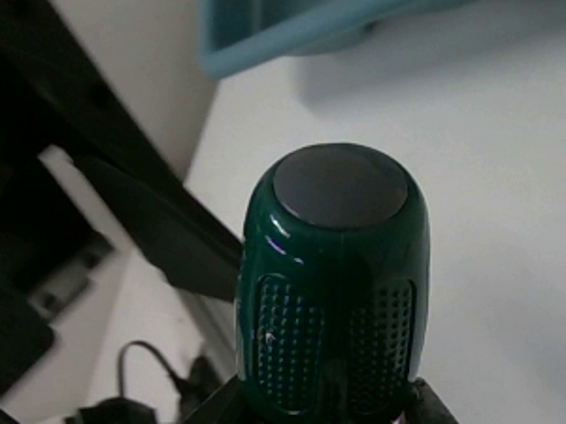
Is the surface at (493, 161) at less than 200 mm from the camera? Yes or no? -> No.
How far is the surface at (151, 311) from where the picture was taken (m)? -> The camera is 0.814 m from the surface at (151, 311).
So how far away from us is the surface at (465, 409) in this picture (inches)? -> 17.5 in or so.
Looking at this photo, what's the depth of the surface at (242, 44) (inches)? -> 20.6 in or so.
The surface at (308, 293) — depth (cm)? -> Approximately 10.3 cm.
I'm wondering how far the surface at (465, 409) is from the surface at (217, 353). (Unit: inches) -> Roughly 11.7 in in a straight line.
